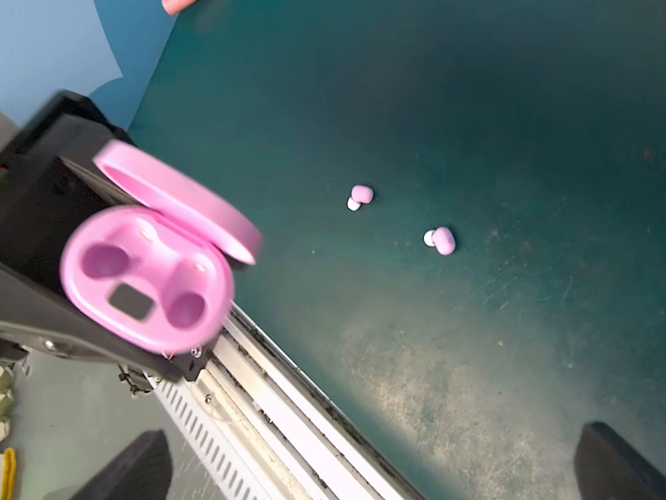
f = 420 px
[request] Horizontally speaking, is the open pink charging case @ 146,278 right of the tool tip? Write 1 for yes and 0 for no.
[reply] 0
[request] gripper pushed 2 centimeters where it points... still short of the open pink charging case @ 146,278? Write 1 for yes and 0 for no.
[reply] 1
